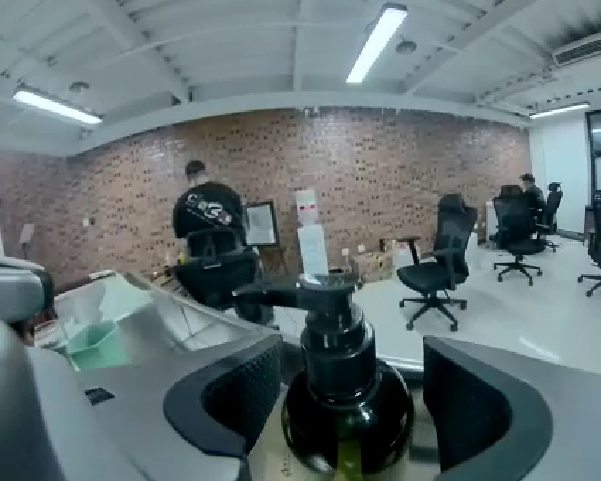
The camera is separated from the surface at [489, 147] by 3.43 m.
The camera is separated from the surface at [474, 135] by 3.38 m.
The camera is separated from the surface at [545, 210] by 2.29 m.
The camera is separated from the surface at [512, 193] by 2.30 m.
